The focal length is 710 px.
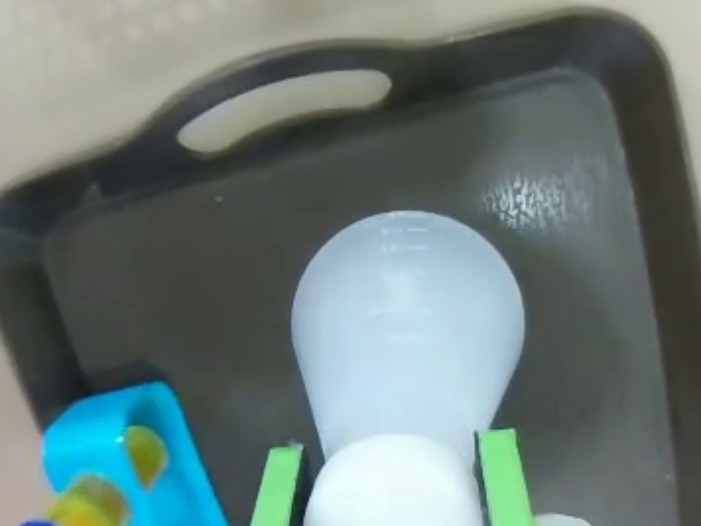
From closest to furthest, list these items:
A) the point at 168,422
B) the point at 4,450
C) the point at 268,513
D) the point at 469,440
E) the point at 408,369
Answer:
the point at 268,513 → the point at 469,440 → the point at 408,369 → the point at 168,422 → the point at 4,450

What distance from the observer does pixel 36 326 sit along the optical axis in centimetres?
29.1

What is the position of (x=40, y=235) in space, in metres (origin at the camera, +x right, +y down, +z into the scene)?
(-0.136, -0.013, 0.294)

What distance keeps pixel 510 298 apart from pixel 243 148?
0.120m

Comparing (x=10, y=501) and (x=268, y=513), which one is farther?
(x=10, y=501)

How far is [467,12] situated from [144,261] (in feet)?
0.547

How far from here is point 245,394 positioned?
304 millimetres

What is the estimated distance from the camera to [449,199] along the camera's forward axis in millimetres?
278

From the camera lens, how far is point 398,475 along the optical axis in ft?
0.425

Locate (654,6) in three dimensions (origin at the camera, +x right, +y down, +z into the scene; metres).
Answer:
(0.122, -0.103, 0.257)

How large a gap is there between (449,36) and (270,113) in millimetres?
77

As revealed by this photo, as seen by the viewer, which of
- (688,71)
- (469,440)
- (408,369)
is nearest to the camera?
(469,440)

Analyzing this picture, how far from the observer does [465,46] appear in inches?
9.63

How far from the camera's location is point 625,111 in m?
0.261

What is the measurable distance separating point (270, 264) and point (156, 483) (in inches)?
3.96

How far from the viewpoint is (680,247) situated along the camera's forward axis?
0.257m

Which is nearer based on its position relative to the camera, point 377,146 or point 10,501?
point 377,146

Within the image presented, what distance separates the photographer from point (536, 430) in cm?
29.7

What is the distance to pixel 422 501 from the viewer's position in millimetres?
129

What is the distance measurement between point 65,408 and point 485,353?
196 millimetres

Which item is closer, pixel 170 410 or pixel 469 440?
pixel 469 440

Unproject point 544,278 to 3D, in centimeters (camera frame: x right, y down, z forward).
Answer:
(7.8, 0.6, 28.2)

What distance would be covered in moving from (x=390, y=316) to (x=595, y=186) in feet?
0.401
